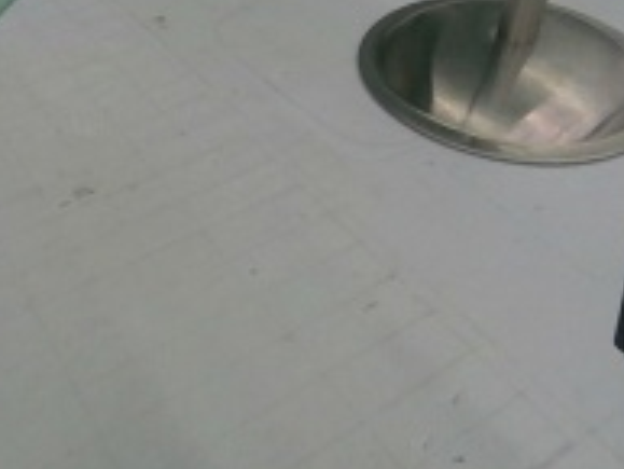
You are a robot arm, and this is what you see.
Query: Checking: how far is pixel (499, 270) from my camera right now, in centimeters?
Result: 27.2 centimeters.
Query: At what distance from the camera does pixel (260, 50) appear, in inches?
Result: 14.6 inches.
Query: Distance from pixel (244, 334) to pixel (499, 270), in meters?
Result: 0.098 meters.
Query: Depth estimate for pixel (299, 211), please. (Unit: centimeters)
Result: 28.7 centimeters.
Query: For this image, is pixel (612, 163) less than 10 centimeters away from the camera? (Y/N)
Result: N.
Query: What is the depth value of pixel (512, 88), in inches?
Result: 13.5 inches.
